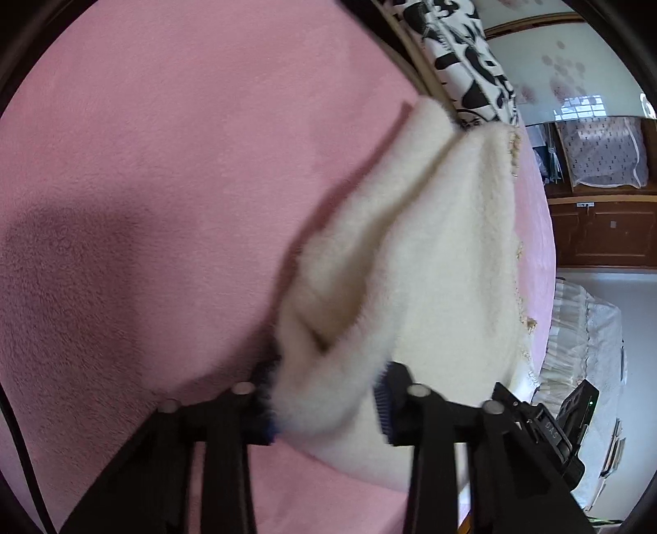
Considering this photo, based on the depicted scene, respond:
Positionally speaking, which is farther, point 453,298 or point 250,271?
point 453,298

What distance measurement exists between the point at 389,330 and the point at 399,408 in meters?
0.030

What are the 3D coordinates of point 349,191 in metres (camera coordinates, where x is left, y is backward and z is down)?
(-0.012, -0.128, -0.046)

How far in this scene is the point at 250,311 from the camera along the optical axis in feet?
0.320

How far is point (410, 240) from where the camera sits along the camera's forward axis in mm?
105

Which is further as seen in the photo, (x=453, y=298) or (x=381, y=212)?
(x=453, y=298)

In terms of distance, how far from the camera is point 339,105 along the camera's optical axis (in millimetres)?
125

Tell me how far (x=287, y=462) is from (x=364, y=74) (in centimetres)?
25.2

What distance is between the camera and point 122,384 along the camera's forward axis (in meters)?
0.065

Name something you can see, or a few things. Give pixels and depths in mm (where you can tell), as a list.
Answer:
- pink fleece bed cover [164, 164]: 74 mm
- brown wooden cabinet [604, 229]

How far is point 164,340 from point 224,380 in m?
0.030

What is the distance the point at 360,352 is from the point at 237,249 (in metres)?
0.061

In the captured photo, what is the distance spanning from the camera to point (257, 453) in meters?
0.098

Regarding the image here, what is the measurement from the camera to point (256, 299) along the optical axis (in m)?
0.099

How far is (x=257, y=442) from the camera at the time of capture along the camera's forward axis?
0.065m

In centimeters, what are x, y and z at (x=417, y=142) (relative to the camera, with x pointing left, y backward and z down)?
(-5.4, -12.9, -8.2)

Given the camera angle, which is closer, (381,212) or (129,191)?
(129,191)

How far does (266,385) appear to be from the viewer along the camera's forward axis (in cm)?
8.0
